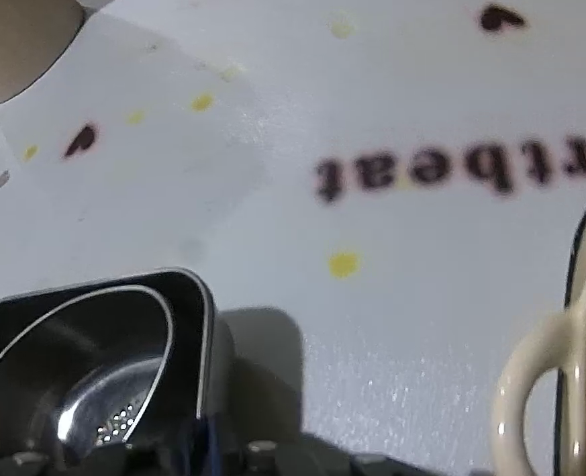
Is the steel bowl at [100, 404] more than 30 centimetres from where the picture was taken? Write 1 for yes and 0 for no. 0
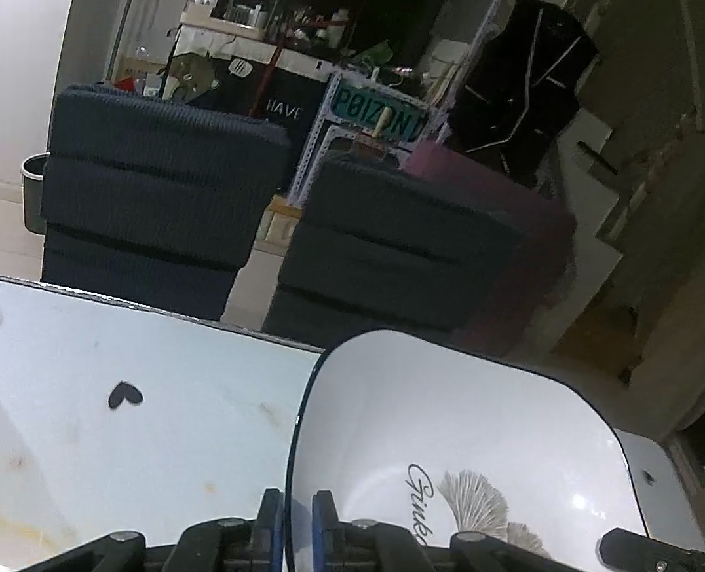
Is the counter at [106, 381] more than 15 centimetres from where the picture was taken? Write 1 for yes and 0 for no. 1
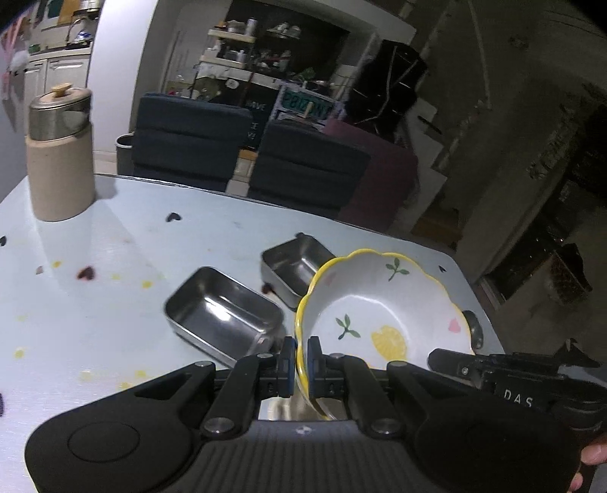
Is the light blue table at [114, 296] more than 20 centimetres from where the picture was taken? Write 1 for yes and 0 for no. 1
